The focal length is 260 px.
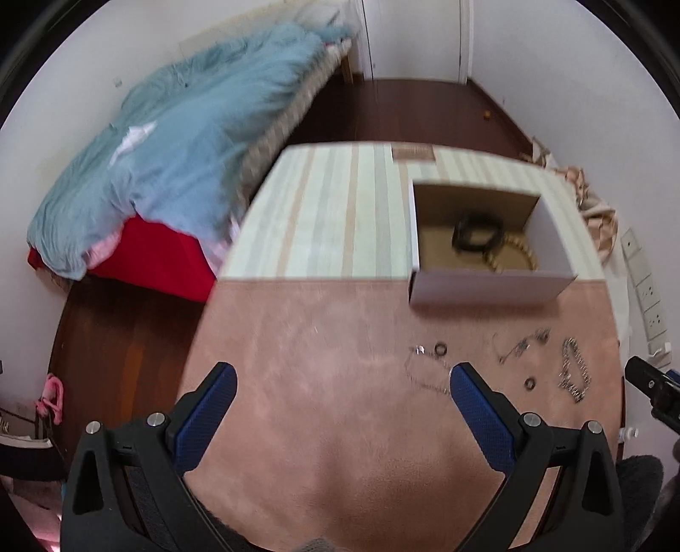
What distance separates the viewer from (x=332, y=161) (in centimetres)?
41.8

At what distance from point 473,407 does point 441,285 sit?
0.16m

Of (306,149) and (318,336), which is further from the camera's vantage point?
(306,149)

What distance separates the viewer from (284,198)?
0.39 metres

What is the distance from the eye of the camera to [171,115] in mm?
339

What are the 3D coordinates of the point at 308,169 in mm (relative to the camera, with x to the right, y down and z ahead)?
(-56, -204, 415)

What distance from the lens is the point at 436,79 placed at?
5.447 feet

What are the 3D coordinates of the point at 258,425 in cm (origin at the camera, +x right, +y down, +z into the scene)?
(-8.6, 14.2, 23.2)

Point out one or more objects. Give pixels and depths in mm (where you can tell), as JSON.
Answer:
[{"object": "open white cardboard box", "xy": [485, 287], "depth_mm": 223}, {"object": "pink cloth", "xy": [340, 382], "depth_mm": 246}, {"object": "silver chain bracelet", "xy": [575, 376]}, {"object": "blue duvet", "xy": [179, 140], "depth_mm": 316}, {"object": "thin chain", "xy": [425, 374]}, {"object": "black bracelet", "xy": [476, 234]}]

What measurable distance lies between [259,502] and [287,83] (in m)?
0.86

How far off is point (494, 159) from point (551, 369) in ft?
1.23

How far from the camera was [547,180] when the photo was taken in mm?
343

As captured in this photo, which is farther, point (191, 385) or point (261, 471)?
point (191, 385)

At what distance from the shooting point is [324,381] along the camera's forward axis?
0.25 metres

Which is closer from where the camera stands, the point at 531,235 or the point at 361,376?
the point at 361,376

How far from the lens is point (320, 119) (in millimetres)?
1405

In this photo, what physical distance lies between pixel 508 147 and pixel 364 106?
963 millimetres

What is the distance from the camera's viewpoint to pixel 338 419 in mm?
228
